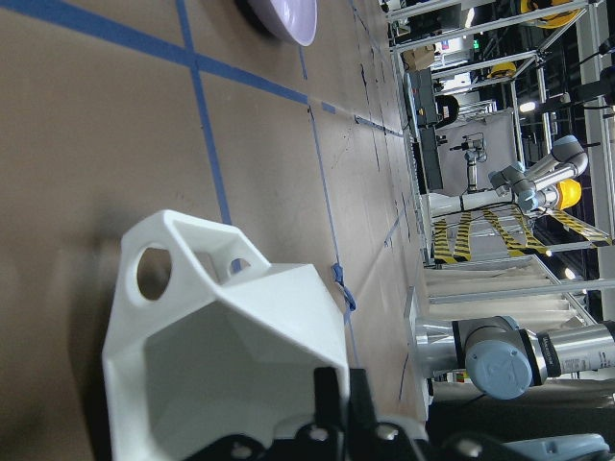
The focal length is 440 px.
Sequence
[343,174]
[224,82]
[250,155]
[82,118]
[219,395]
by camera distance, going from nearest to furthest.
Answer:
[82,118]
[219,395]
[224,82]
[250,155]
[343,174]

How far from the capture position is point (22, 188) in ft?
0.446

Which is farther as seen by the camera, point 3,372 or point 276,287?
point 276,287

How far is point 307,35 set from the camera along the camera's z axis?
1.310 ft

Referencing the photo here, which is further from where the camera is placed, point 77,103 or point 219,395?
point 219,395

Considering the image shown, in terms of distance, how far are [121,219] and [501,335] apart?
2.939 feet

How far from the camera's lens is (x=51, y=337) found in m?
0.139

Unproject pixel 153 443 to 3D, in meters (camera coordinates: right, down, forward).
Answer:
(-0.060, 0.081, 0.168)

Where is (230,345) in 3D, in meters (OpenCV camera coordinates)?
(-0.034, 0.049, 0.187)

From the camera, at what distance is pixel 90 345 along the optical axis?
152 millimetres

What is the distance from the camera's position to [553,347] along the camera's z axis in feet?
2.845

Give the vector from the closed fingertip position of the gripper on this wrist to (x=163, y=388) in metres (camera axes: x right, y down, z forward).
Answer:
(-0.070, 0.004, 0.014)

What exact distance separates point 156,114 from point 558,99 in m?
0.878

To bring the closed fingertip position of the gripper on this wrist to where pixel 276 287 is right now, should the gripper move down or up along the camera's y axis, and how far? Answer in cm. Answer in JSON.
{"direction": "up", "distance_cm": 3.6}

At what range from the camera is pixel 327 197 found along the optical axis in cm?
49.0

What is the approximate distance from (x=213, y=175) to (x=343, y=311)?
28.0cm

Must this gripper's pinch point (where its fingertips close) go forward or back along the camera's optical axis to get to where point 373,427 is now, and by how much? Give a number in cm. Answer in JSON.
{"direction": "back", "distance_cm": 4.5}

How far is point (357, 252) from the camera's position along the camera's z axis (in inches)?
24.10

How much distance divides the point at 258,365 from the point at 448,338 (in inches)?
36.81

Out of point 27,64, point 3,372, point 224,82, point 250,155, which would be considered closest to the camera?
point 3,372

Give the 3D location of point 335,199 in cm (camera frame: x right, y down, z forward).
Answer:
(2.9, -3.6, 52.9)

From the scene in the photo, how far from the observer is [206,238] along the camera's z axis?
19.4 cm

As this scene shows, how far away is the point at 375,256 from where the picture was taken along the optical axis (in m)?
0.740

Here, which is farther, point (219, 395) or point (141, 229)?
point (219, 395)

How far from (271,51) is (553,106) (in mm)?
724

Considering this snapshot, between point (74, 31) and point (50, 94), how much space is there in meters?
0.031

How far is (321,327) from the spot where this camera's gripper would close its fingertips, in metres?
0.025
